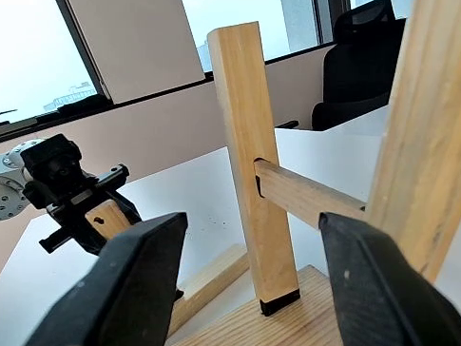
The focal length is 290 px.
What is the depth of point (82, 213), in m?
0.265
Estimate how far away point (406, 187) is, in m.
0.093
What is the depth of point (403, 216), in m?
0.097
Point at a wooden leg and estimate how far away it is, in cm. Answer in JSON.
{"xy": [236, 51], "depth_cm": 19.6}
